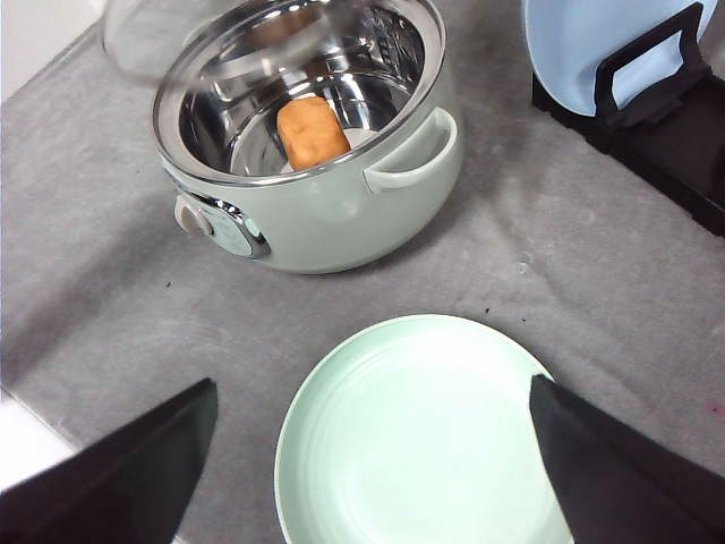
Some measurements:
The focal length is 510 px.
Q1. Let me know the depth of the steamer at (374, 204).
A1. 36.6 cm

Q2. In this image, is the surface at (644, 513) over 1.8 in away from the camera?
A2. yes

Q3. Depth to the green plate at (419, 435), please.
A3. 35.7 cm

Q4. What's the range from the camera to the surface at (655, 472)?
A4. 8.1 cm

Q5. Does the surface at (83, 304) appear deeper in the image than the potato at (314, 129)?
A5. yes

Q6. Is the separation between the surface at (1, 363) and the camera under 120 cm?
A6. yes

